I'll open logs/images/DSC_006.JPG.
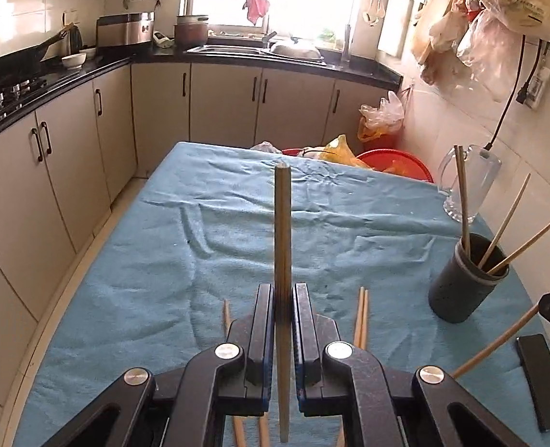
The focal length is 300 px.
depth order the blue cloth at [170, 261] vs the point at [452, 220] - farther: The point at [452, 220].
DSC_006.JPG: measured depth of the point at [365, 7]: 145 cm.
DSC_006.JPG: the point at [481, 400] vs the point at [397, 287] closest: The point at [481, 400].
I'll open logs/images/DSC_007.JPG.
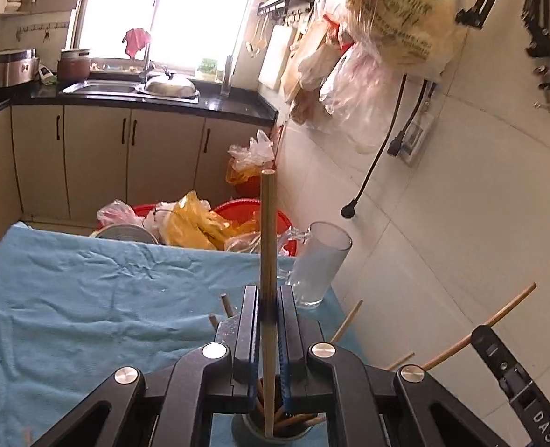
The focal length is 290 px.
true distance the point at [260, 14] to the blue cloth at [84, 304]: 177 cm.
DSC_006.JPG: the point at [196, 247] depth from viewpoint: 39 cm.
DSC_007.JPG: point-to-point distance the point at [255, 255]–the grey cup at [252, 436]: 40 cm.
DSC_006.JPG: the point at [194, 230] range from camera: 41 cm.
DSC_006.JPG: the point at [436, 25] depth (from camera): 74 cm.
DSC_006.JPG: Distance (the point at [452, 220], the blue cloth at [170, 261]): 54 cm.
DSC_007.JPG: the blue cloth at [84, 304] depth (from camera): 37 cm.
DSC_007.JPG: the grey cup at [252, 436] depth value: 25 cm.
